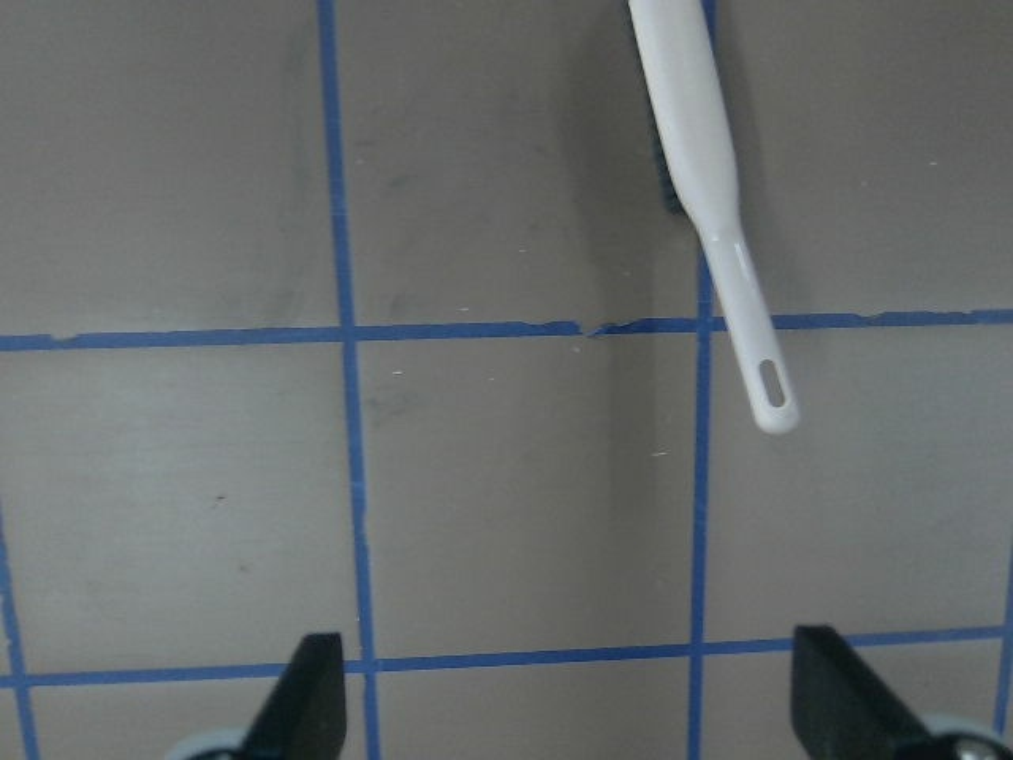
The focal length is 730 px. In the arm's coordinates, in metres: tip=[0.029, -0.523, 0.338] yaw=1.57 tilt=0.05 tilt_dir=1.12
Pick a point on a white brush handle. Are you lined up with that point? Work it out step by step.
White brush handle: pixel (670, 27)
Going straight down, the gripper lands at: (505, 408)
Error right in the image ~ 0.094 m
Error up in the image ~ 0.225 m
Image right, in the arm's axes = (cos(yaw), sin(yaw)) = (cos(1.57), sin(1.57)) = (0.001, 1.000)
Image up, in the arm's axes = (-sin(yaw), cos(yaw)) = (-1.000, 0.001)
Move = error right * image right + error up * image up = 0.094 * (0.001, 1.000) + 0.225 * (-1.000, 0.001) = (-0.225, 0.094) m
Goal = tip + move = (0.029, -0.523) + (-0.225, 0.094) = (-0.196, -0.429) m
Distance to move = sqrt((-0.225)**2 + 0.094**2) = 0.244 m
Lined up (within 0.02 m)? 0.244 >= 0.02, so no
